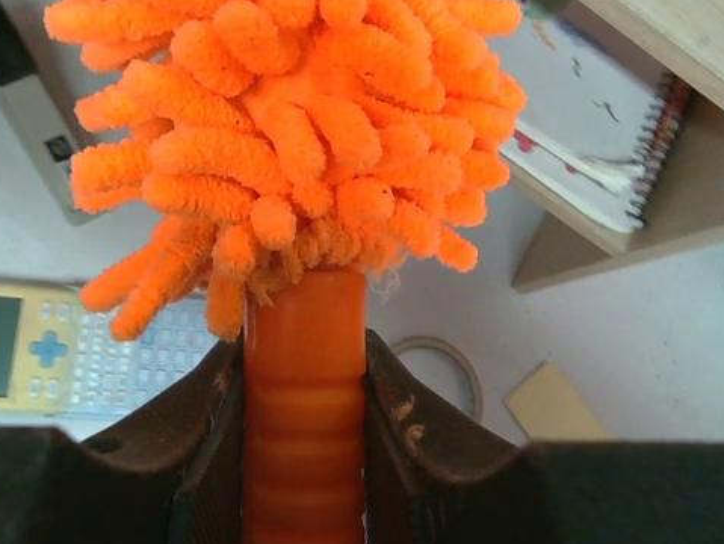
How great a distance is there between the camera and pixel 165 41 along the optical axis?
3.95 inches

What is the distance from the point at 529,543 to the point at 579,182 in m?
0.346

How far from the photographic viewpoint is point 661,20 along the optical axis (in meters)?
0.234

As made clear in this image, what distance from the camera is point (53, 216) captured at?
378mm

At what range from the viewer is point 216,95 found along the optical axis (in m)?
0.096

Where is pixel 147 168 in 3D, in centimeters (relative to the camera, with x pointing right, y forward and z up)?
(-3.6, 9.7, 1.7)

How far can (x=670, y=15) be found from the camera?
0.236 metres

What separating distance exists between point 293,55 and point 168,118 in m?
0.023

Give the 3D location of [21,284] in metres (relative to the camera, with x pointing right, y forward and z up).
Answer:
(-0.216, 0.363, -0.008)

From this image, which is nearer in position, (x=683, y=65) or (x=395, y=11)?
(x=395, y=11)

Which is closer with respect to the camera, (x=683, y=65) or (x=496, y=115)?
(x=496, y=115)

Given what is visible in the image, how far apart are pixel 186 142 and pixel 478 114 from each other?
0.056 meters

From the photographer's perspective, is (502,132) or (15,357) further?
(15,357)

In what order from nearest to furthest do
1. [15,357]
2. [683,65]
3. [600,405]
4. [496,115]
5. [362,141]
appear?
1. [362,141]
2. [496,115]
3. [683,65]
4. [15,357]
5. [600,405]

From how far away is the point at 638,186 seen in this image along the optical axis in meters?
0.368

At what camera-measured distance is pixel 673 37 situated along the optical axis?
9.24 inches

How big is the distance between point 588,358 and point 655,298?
0.294ft

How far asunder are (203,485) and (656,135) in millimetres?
376

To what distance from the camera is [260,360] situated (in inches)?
4.28

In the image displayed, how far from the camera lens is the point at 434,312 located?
1.500ft

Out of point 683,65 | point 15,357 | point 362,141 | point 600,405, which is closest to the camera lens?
point 362,141

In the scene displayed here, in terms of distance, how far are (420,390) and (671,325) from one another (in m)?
0.498

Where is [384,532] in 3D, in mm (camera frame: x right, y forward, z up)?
(3, 81, -35)
